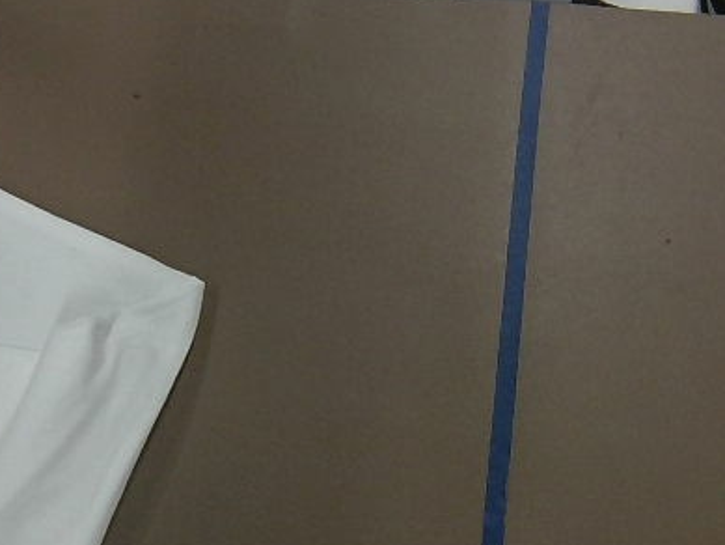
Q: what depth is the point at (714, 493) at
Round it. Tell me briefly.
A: Measured from the camera, the point at (714, 493) is 40 centimeters away.
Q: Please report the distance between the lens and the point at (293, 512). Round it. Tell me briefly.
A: The range from the camera to the point at (293, 512) is 40 centimeters.
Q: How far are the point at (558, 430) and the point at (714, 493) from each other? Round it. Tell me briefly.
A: The point at (558, 430) and the point at (714, 493) are 8 centimeters apart.
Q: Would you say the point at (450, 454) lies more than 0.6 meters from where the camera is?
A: Nope.
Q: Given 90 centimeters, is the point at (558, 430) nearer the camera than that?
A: Yep.
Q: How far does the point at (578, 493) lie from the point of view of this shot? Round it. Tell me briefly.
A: The depth of the point at (578, 493) is 40 centimeters.
